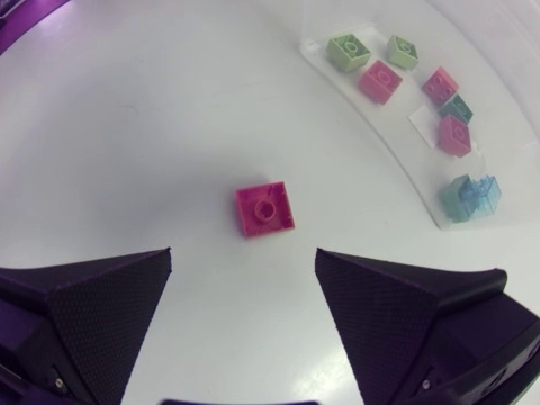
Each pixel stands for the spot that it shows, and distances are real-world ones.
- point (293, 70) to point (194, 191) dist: 14.5 centimetres
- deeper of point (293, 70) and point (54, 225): point (293, 70)
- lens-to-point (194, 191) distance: 17.9 centimetres
